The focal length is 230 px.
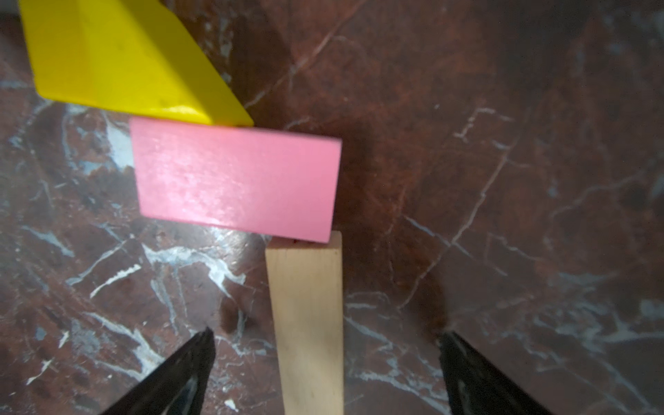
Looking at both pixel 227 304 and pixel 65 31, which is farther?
pixel 227 304

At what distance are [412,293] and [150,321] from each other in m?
0.12

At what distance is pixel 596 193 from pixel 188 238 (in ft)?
0.48

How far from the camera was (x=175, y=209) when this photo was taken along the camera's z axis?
7.3cm

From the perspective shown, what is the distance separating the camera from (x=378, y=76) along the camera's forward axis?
73mm

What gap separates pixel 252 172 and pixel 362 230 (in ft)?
0.14

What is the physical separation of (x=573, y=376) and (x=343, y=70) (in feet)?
0.49

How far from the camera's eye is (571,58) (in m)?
0.07

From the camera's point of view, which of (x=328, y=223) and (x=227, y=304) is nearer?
(x=328, y=223)

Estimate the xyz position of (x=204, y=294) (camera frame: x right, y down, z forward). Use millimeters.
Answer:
(-52, 35, 99)

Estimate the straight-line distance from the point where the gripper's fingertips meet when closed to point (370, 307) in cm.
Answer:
2.1

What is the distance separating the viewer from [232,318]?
0.10 metres

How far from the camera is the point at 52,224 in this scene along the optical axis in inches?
3.73

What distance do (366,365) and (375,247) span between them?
0.180ft

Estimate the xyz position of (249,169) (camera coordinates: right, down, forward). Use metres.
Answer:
(-0.022, -0.010, 0.068)

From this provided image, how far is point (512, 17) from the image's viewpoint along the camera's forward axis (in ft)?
0.22

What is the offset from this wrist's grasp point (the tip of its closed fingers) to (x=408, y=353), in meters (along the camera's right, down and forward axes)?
(0.035, 0.009, 0.006)

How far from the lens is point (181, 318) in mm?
104

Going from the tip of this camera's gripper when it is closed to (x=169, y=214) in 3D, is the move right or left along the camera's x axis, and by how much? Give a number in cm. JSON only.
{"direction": "left", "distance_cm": 5.0}

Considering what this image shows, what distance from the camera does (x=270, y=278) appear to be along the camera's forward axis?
7.9cm

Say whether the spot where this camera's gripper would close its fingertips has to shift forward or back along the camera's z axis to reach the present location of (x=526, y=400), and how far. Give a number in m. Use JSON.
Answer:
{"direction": "back", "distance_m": 0.034}

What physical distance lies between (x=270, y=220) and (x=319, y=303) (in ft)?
0.11

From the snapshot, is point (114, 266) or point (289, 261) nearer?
point (289, 261)

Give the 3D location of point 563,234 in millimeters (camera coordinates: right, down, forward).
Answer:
(85, 9, 83)

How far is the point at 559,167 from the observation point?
77 mm
